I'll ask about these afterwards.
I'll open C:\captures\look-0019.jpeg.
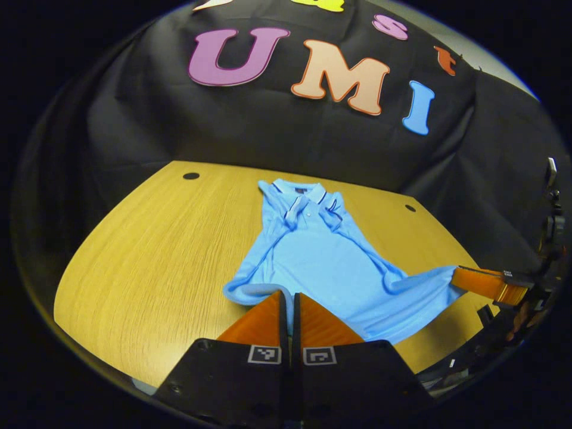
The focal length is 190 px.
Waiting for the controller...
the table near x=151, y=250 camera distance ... 26.6 centimetres
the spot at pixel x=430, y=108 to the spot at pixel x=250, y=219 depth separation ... 7.8 centimetres
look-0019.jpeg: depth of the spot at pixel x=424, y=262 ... 35.3 centimetres
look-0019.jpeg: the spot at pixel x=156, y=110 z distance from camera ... 44.4 centimetres
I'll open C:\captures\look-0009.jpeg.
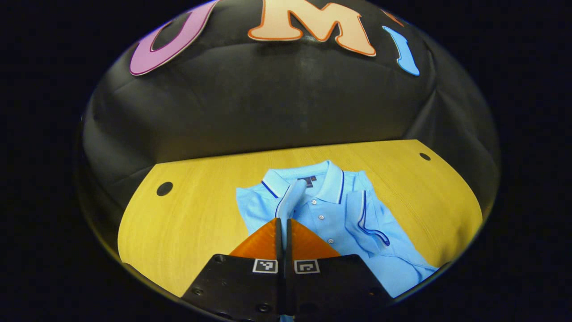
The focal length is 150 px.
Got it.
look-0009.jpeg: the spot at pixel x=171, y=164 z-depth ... 34.5 centimetres
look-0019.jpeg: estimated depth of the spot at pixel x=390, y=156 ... 63.4 centimetres
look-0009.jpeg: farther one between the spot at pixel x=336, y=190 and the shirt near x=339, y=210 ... the spot at pixel x=336, y=190
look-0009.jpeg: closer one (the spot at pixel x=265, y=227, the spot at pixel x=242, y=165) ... the spot at pixel x=265, y=227
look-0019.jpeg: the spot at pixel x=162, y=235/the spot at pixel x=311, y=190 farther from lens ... the spot at pixel x=311, y=190
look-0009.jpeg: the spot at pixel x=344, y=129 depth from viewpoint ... 37.0 centimetres
